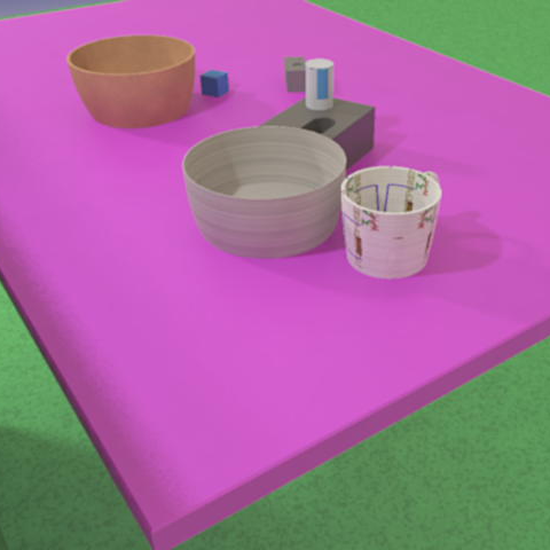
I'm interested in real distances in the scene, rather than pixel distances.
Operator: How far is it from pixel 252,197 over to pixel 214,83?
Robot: 33.8cm
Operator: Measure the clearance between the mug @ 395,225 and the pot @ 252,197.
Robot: 1.2cm
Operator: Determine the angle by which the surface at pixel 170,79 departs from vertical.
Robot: 5°
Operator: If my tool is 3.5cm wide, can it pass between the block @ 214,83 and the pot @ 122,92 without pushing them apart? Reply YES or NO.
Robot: NO
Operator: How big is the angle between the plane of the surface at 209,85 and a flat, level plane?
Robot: 90°
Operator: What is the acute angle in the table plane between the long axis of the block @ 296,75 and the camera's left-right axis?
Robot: 87°
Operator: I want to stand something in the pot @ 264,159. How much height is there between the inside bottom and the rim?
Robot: 6.9cm
